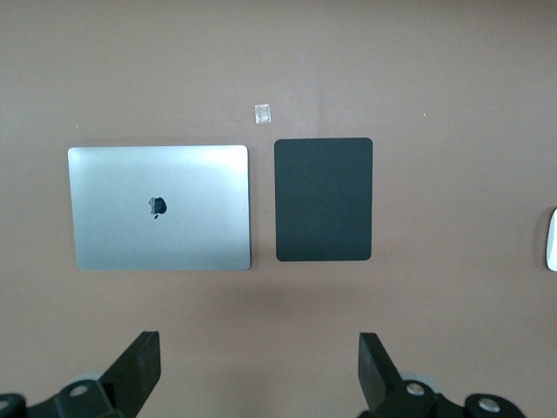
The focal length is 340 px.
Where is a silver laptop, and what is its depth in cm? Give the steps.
Position in the image: (155, 208)
Opposite edges: (72, 209), (248, 207)
Apparent span = sqrt((248 - 72)^2 + (209 - 207)^2) = 176 px
True span ≈ 30.5 cm
Distance = focal length * true span / apparent span = 340 * 30.5 / 176 = 58.9 cm
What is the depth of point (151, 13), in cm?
53.9
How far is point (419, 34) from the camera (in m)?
0.533
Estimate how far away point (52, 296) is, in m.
0.604
